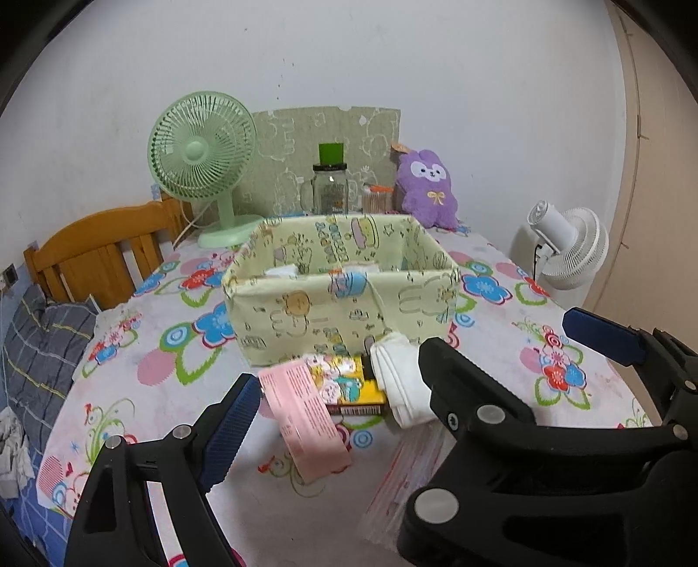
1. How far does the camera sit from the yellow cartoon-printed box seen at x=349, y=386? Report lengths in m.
Close to 0.201 m.
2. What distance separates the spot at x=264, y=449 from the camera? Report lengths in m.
I'd say 0.177 m.
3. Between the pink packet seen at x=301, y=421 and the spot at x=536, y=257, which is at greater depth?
The spot at x=536, y=257 is more distant.
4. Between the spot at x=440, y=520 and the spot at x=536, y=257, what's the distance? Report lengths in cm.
Looks like 83.6 cm.
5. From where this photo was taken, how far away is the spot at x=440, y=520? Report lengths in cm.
Estimated at 3.1 cm.
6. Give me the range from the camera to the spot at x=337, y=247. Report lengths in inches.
I'd estimate 12.9 in.
